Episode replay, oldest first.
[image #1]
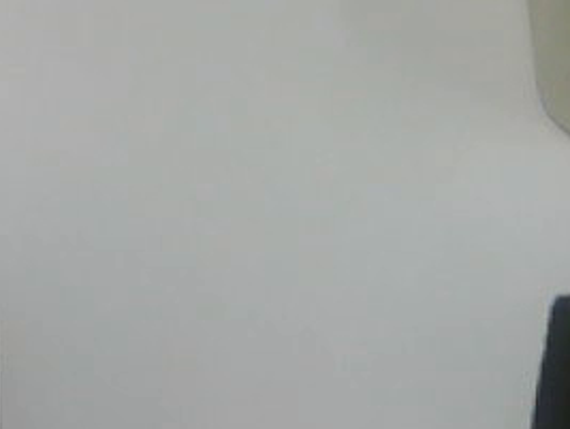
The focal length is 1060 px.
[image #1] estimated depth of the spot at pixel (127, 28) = 48 centimeters
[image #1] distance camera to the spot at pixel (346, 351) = 39 centimeters
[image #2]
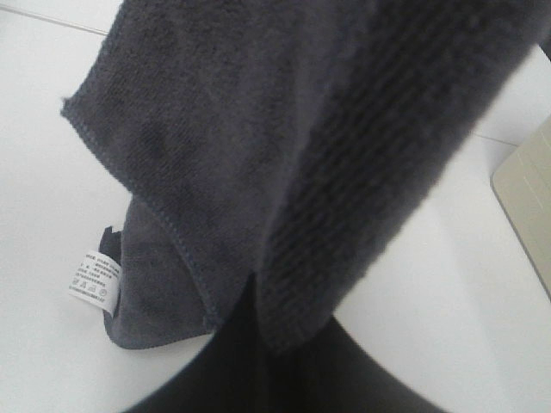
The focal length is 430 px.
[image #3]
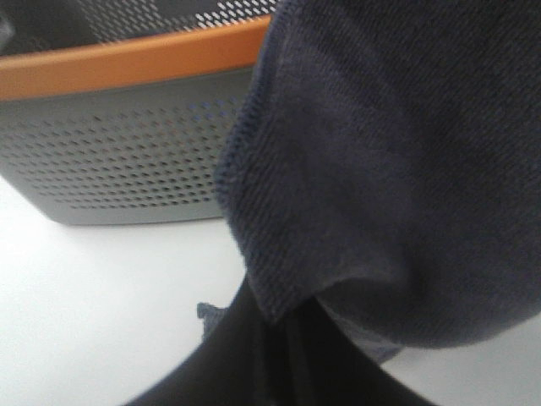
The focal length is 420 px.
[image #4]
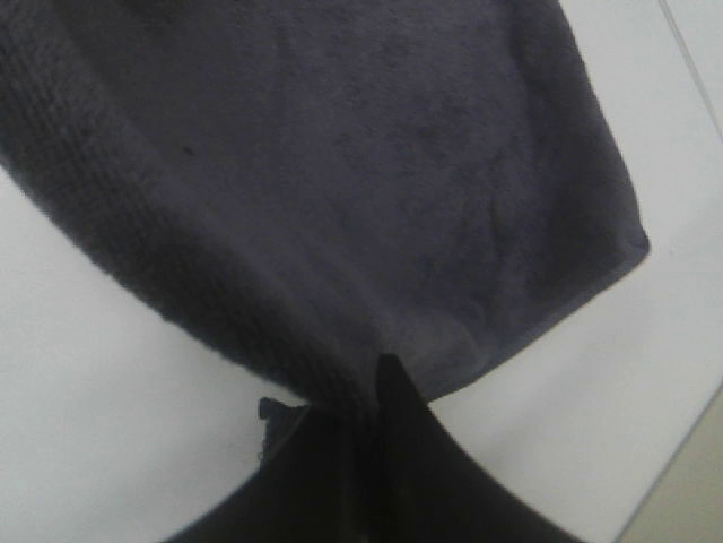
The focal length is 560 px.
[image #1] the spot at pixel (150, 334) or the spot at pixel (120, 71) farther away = the spot at pixel (120, 71)
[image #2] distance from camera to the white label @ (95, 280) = 23 centimeters
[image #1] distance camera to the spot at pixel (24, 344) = 39 centimeters
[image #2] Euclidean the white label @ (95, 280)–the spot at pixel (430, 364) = 22 centimeters
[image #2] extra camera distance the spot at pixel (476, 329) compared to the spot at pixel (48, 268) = 11 centimeters
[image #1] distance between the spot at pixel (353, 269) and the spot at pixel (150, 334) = 8 centimeters
